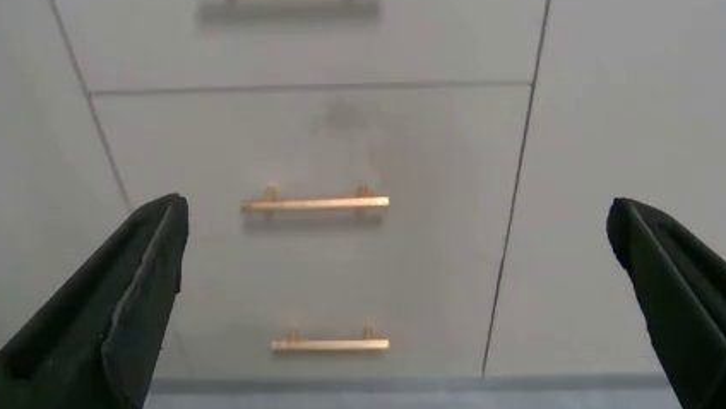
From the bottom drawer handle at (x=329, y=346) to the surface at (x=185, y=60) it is forty-four centimetres.
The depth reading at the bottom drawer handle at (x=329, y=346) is seventy-seven centimetres.
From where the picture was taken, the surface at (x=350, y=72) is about fifty-two centimetres away.
